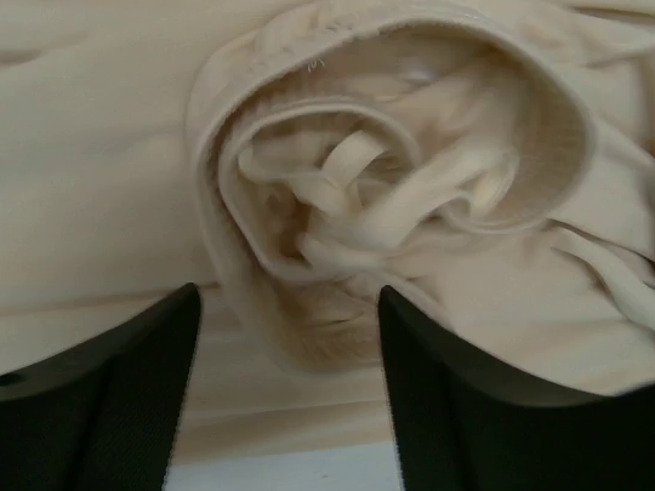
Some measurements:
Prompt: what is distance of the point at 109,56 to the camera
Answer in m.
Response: about 0.165 m

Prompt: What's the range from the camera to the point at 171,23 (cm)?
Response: about 16.7 cm

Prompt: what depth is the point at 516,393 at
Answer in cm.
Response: about 7.2 cm

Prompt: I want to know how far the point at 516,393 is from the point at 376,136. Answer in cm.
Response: about 12.7 cm

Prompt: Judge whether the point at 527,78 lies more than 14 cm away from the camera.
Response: yes

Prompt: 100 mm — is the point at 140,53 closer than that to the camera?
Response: no

